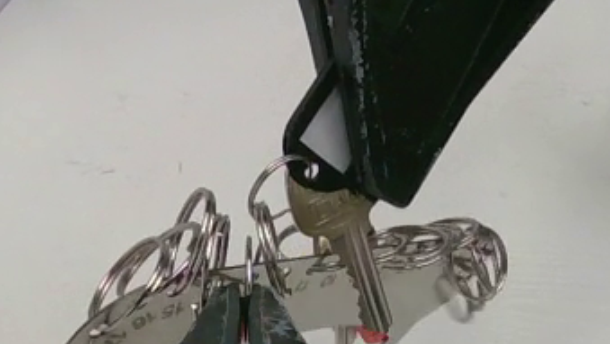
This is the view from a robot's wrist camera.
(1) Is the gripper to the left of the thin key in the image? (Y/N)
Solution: Y
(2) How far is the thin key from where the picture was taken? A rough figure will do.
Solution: 17cm
